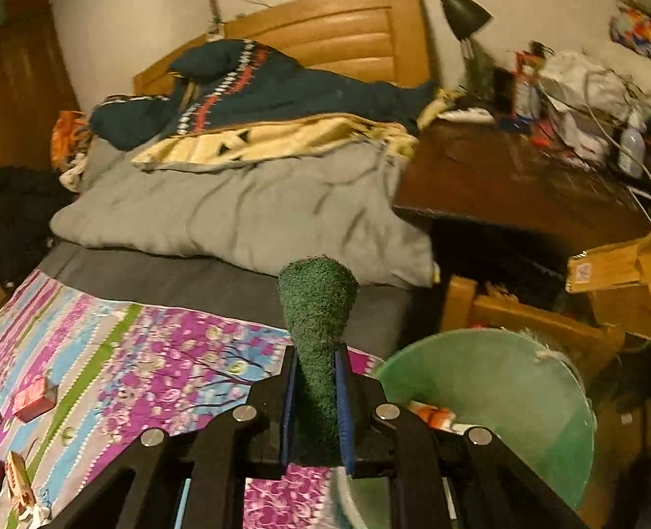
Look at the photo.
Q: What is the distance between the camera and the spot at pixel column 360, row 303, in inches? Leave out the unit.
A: 16.4
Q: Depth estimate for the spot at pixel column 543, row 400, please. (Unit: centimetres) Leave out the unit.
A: 24.0
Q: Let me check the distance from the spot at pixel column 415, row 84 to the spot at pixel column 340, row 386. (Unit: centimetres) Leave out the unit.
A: 103.3
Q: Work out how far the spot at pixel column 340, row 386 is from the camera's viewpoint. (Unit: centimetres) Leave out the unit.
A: 8.9
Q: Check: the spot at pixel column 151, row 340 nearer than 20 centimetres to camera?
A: No.
